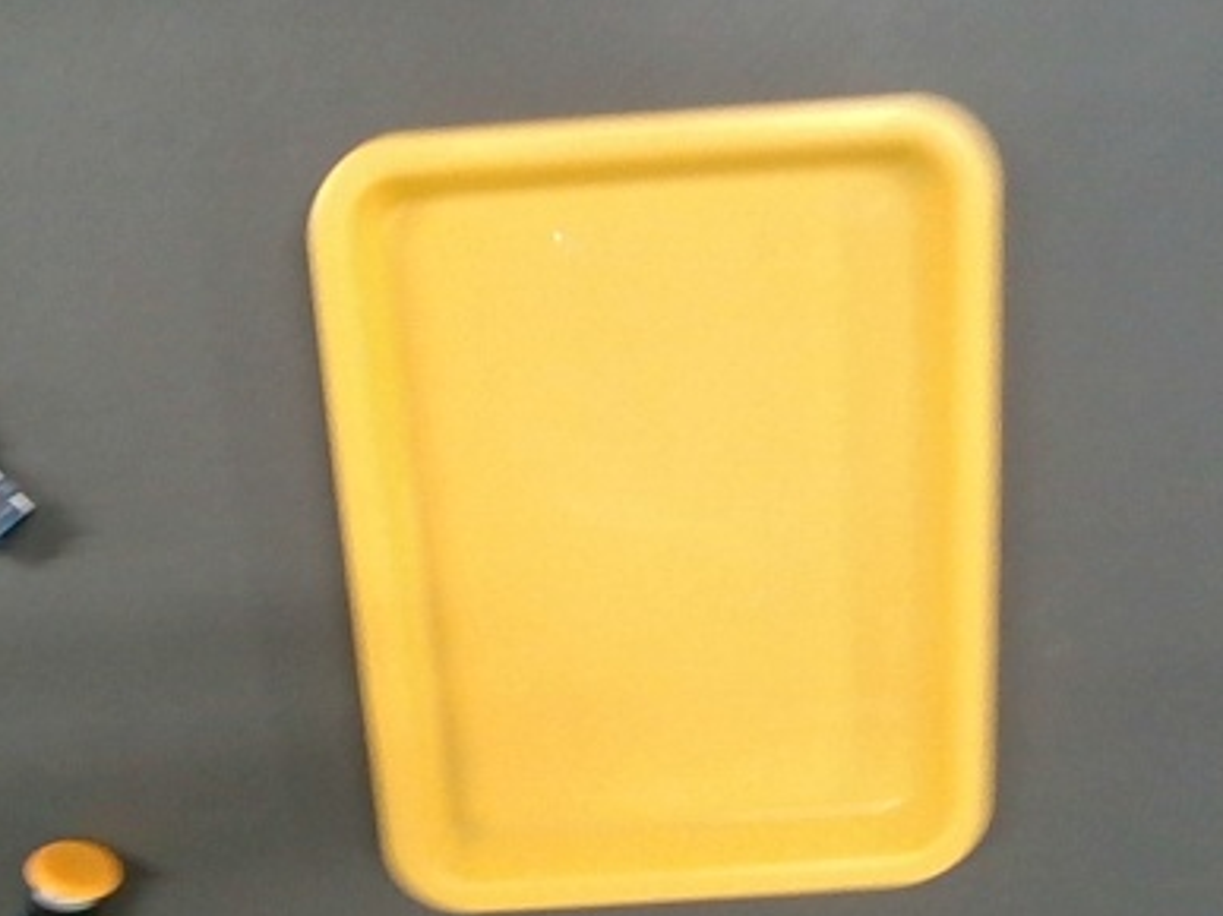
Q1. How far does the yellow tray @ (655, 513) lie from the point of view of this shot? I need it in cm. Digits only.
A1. 53.0

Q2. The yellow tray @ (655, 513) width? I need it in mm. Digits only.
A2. 270

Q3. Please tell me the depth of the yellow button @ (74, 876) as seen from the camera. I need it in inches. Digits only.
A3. 22.1

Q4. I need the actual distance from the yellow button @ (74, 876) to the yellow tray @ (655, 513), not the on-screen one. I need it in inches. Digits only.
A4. 12.4

